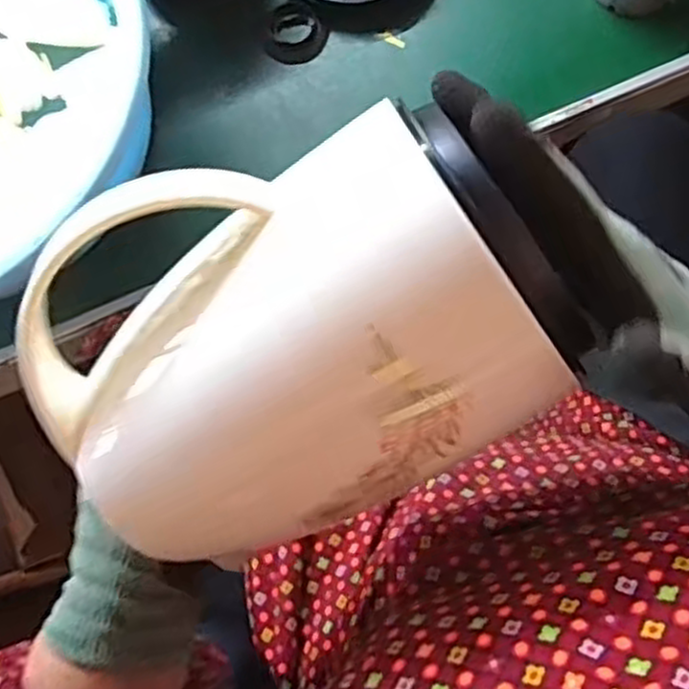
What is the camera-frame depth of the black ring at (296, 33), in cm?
68.5
